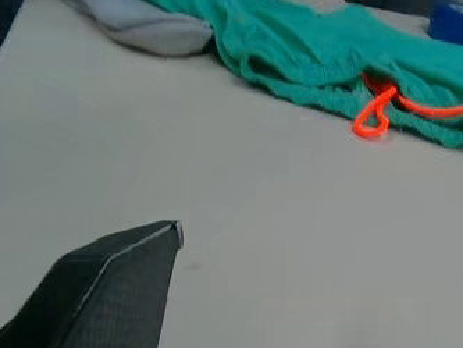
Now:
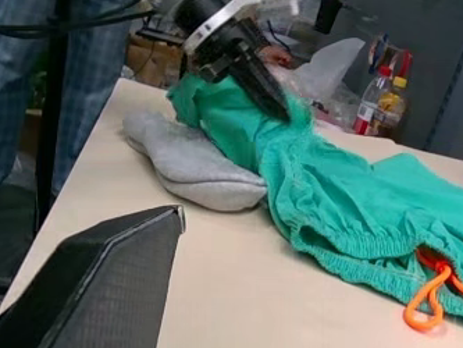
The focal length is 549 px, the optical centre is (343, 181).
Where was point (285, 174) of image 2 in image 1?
[229, 15]
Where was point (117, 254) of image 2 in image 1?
on the gripper
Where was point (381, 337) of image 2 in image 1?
[331, 144]
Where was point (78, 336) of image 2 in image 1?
on the gripper
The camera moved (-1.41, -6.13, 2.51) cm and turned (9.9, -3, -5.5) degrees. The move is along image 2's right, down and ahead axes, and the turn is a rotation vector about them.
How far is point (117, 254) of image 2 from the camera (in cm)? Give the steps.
Same point in image 1: it moves with the camera, so can't triangulate
Depth ≈ 7.4 cm
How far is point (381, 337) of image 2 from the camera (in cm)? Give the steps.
Same point in image 1: (331, 144)
Lens distortion: small
Without the rotation = (331, 144) rotated by (-9.9, 3, 5.5) degrees = (359, 239)
Parallax in y = 239 - 337 = -98 px
Pixels from centre = 239 - 181 = 58 px
Depth = (focal length × move down - pixels from centre × move ahead) / parallax = (549 × (-6.13) - 58 × 2.51) / (-98) = (-3365.37 - 145.58) / (-98) = -3510.95 / (-98) = 35.8 cm
